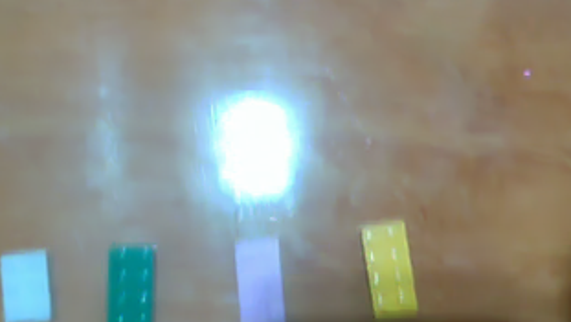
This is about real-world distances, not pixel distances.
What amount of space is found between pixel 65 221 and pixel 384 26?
0.14 meters

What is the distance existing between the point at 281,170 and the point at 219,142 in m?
0.03

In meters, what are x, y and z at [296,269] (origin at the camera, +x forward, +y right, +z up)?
(0.307, 0.004, -0.040)

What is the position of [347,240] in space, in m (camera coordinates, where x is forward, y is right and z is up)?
(0.309, 0.023, -0.030)

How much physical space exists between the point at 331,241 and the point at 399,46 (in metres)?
0.08

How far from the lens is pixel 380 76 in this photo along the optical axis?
316mm

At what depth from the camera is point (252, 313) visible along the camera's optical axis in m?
0.30

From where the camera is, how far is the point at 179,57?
1.034 feet

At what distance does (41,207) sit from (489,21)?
0.18 meters

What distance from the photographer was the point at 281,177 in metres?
0.31

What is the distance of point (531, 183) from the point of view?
313mm

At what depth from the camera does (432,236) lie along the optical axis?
31.0cm

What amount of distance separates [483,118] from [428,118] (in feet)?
0.07

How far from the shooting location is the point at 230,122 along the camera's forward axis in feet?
1.03

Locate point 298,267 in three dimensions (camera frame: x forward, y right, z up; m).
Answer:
(0.307, 0.005, -0.040)

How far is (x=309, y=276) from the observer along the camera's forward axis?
307 millimetres

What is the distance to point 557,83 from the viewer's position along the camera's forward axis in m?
0.32

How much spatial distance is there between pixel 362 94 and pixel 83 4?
11.0 cm
